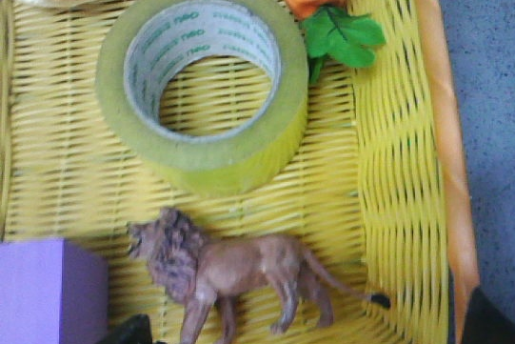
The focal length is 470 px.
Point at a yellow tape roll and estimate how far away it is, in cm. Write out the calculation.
Location: (162, 34)
Edges: (98, 97), (307, 97)
Size in pixels = 307 - 98 = 209 px
True size ≈ 10.8 cm
Distance from the camera = focal length × true size / size in pixels = 470 × 10.8 / 209 = 24.3 cm
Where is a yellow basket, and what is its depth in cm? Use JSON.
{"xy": [365, 192], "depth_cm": 27.5}
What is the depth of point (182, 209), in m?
0.279
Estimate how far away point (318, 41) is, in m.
0.265
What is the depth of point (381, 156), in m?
0.267
